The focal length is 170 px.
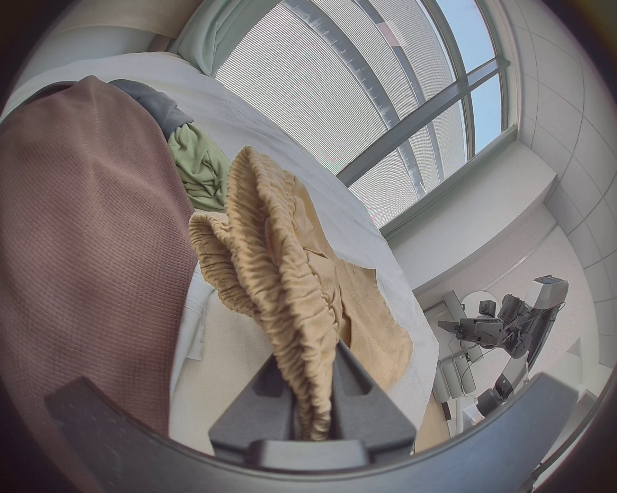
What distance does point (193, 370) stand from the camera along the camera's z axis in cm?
8.6

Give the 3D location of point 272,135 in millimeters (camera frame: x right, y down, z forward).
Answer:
(-141, -444, 578)

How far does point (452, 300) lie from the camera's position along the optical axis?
5.491ft

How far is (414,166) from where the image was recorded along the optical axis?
1.45 meters

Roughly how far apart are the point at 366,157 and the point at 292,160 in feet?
3.50

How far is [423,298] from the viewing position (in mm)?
2066

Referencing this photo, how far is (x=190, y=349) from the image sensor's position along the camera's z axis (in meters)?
0.09

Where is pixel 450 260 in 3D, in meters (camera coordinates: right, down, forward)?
(1.638, 0.155, 1.543)

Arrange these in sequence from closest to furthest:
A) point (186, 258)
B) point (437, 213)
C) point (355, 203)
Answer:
point (186, 258), point (355, 203), point (437, 213)

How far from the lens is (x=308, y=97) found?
2.857 feet

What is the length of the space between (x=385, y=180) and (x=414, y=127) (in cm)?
58.8

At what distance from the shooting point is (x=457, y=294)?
1.79 m

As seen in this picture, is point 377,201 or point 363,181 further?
point 377,201

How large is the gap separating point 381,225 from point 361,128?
1.26 metres

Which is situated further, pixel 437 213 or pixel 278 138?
pixel 437 213

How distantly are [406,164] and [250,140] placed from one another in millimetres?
1638

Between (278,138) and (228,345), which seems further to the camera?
(278,138)

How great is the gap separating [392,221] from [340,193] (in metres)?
1.35

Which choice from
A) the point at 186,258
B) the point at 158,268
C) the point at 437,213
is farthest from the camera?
the point at 437,213

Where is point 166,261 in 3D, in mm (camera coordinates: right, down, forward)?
(-98, 10, 94)

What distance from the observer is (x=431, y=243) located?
1715 mm

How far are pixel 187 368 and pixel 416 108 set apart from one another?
6.388 feet

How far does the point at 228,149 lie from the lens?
0.28m
